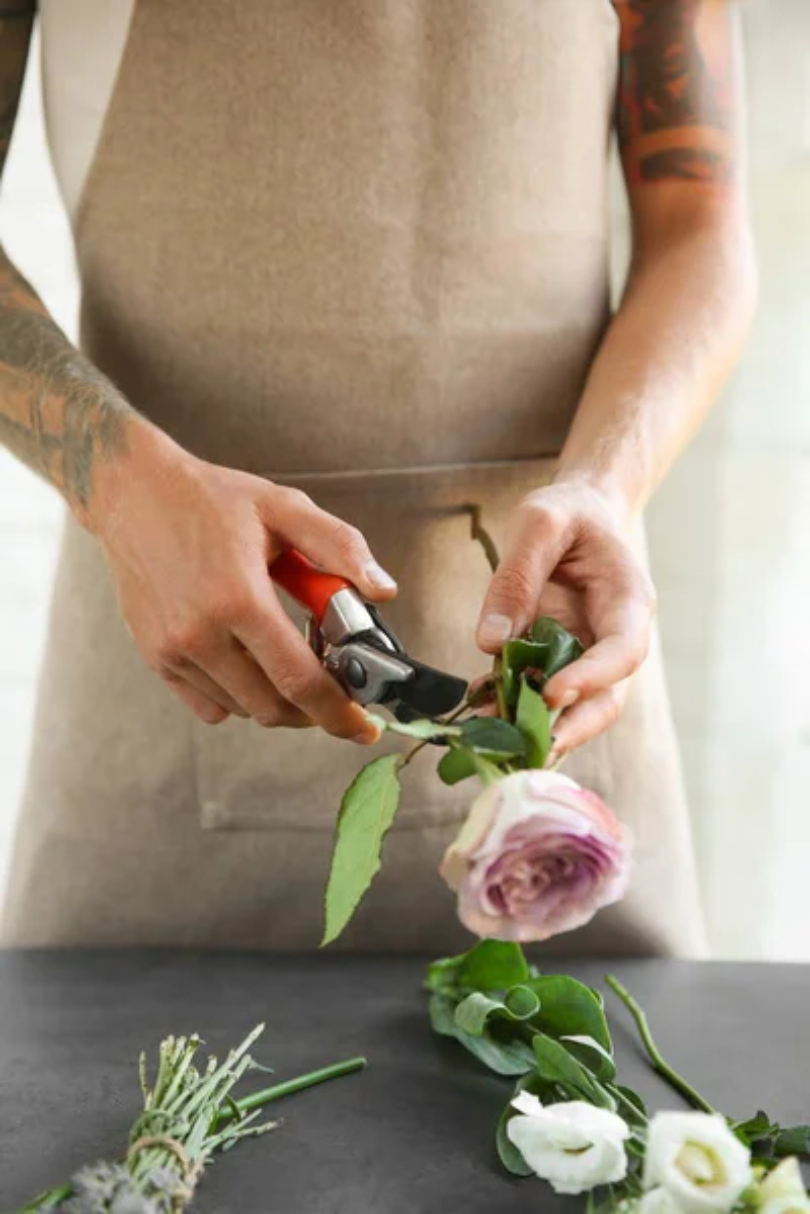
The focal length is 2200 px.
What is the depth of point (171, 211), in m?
1.45
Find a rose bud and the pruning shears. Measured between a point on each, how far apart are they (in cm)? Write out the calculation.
Rose bud: pixel (537, 858), depth: about 100.3 cm
Pruning shears: pixel (363, 644), depth: about 114.2 cm
Offset across the image: about 12.6 cm
Depth offset = 114.2 - 100.3 = 13.9 cm
Total distance = sqrt(offset across the image^2 + depth offset^2) = sqrt(12.6^2 + 13.9^2) = 18.8 cm
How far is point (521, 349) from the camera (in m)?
1.48
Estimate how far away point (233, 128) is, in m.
1.43
